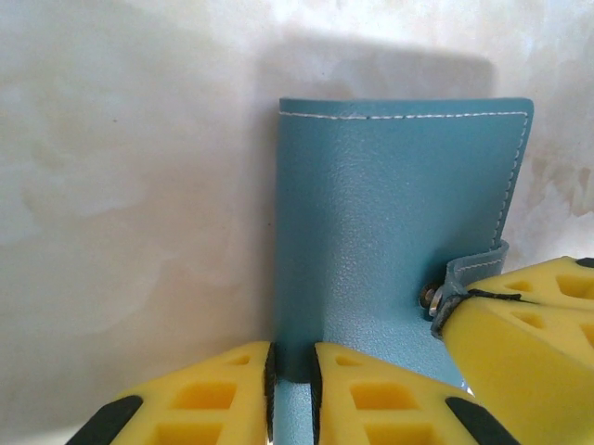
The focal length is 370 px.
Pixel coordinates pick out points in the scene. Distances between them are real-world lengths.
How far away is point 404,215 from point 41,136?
0.076m

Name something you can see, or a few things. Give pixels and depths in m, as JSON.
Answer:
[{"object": "metal snap stud", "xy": [429, 297], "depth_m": 0.100}, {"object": "card holder", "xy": [390, 213], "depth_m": 0.086}]

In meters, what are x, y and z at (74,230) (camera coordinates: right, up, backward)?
(-0.041, -0.001, -0.069)

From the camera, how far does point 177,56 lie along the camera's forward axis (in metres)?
0.068

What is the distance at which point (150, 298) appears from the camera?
0.080 m

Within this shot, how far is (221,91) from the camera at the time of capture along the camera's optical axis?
0.241 ft

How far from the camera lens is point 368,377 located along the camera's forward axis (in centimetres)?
7.1

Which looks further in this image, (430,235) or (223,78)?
(430,235)

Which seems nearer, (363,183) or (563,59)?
(363,183)

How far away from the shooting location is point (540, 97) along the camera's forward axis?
4.81 inches

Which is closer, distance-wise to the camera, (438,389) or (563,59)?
(438,389)

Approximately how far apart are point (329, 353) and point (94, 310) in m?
0.051

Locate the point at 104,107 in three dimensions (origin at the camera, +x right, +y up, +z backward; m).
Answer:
(-0.033, 0.021, -0.065)

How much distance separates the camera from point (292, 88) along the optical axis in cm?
8.0

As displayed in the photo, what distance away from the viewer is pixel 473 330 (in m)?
0.086

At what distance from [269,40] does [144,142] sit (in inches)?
1.29

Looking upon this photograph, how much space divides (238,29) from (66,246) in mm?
53

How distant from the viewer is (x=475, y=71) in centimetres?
10.4
